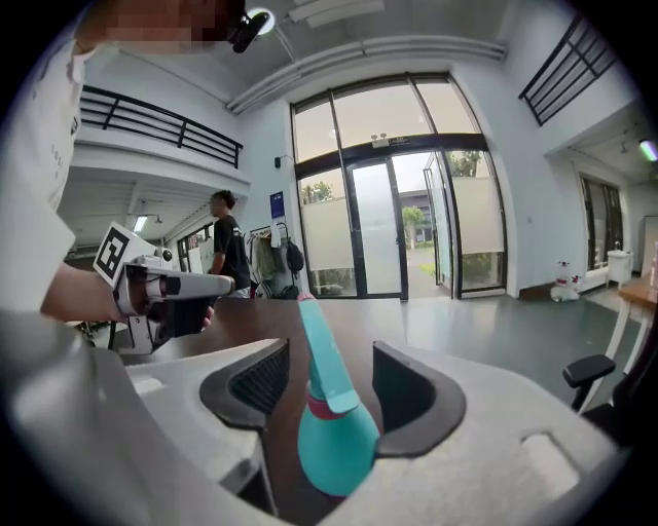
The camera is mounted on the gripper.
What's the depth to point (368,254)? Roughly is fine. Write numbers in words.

two hundred forty-nine centimetres

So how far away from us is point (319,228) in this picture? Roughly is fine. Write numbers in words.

two hundred seventy centimetres

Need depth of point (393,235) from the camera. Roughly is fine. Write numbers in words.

two hundred thirty-three centimetres

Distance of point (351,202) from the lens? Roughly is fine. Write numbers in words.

two hundred forty-two centimetres

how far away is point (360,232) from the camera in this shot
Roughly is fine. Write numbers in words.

two hundred forty-seven centimetres

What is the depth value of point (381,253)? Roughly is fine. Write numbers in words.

two hundred forty-three centimetres

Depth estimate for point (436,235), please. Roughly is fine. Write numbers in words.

two hundred fifty-two centimetres

